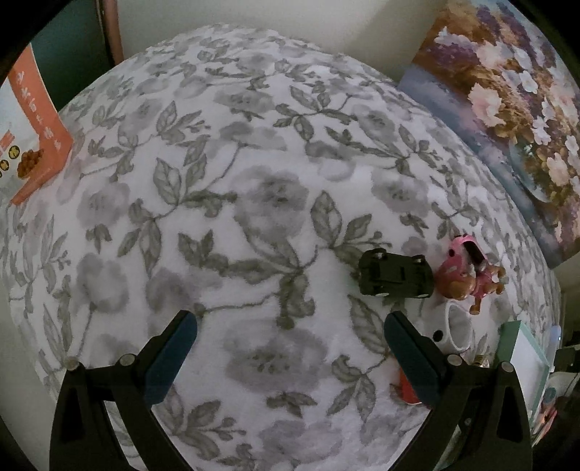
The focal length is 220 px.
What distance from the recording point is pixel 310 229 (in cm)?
17.8

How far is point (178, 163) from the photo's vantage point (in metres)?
0.179

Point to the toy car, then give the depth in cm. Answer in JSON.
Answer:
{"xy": [395, 274], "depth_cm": 15.1}

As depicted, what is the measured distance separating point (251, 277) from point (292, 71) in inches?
11.93

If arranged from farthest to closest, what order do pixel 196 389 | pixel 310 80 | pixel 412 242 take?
pixel 310 80 → pixel 412 242 → pixel 196 389

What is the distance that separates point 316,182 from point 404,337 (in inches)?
5.70

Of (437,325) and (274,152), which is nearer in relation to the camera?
(437,325)

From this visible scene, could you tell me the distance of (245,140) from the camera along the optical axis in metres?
0.197

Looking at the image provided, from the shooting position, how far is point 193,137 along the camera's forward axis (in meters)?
0.190

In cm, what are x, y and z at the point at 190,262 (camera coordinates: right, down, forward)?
(-7.4, 1.0, 15.5)

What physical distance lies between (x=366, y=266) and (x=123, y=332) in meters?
0.192

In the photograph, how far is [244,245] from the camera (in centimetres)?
16.6

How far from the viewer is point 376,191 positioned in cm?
20.0

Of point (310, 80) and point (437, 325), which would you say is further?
point (310, 80)

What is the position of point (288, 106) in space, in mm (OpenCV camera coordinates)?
(-1, -167, 223)

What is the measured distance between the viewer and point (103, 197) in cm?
15.7

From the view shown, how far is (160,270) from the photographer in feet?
0.490

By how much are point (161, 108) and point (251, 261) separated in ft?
0.743
